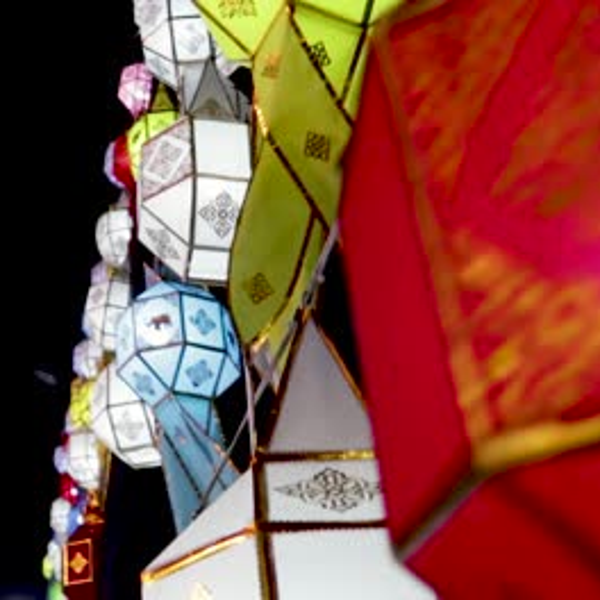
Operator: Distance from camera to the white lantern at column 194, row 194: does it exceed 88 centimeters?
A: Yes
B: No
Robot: A: Yes
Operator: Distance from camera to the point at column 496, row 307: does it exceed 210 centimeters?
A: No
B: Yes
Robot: A: No
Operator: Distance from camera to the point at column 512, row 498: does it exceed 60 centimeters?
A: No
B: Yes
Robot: B: Yes
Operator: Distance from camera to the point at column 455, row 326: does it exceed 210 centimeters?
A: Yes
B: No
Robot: B: No
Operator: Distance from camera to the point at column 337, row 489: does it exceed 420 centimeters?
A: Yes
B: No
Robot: B: No
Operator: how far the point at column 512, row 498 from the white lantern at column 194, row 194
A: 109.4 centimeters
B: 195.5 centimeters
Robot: A: 109.4 centimeters
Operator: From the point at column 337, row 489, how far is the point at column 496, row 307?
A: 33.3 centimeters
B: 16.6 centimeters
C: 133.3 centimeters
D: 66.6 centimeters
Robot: D: 66.6 centimeters
